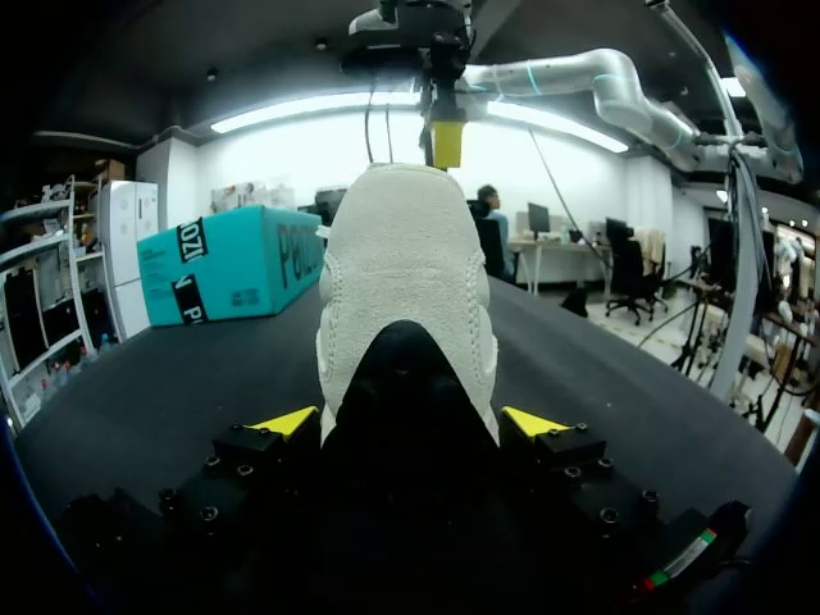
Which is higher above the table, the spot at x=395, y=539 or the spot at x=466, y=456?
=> The spot at x=466, y=456 is higher.
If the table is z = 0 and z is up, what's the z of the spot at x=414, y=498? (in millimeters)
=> Its height is 21 millimetres.
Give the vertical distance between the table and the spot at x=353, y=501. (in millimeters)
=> It's 16 millimetres up.
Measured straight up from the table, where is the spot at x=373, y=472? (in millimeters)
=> Its height is 32 millimetres.
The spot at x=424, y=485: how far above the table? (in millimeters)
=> Its height is 26 millimetres.
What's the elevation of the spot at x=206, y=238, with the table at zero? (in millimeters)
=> It's 127 millimetres up.
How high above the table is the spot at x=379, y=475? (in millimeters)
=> Its height is 31 millimetres.
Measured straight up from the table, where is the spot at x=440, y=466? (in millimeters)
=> It's 33 millimetres up.
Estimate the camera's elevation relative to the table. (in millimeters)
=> It's 101 millimetres up.
